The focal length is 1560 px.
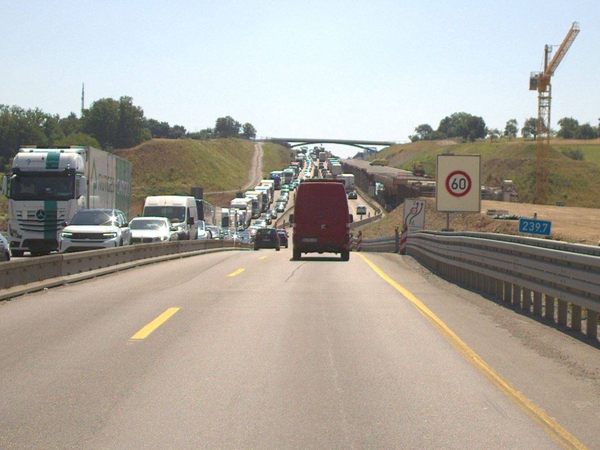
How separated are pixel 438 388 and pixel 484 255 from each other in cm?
1704

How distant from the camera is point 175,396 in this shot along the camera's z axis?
12.6 metres

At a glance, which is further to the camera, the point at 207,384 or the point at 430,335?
the point at 430,335

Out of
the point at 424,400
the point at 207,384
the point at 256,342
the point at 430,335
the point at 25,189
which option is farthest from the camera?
the point at 25,189

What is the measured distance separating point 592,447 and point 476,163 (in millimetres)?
33009

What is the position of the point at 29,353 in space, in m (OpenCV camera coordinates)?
(-2.74, 1.29, 15.81)

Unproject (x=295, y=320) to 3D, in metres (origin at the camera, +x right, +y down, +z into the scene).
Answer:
(-0.06, 1.26, 20.68)

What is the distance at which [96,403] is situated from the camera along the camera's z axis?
39.7 ft

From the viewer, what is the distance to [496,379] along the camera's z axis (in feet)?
47.0

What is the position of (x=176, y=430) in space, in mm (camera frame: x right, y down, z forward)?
(-846, 1402, 10750)

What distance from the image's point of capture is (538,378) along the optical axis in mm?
14405

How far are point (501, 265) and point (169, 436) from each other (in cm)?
1806

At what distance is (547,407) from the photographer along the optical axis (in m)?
12.3

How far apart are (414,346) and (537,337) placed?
2090 millimetres

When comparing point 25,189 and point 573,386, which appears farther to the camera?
point 25,189

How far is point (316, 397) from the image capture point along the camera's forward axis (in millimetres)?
12720

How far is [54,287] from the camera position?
2782 cm

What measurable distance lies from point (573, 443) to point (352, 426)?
5.10 feet

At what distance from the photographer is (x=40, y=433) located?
1048 centimetres

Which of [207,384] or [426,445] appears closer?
[426,445]

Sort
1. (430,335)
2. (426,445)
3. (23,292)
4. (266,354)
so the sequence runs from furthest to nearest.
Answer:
1. (23,292)
2. (430,335)
3. (266,354)
4. (426,445)

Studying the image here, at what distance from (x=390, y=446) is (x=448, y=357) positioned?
6376 millimetres

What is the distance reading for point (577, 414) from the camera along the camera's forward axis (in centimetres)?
1197
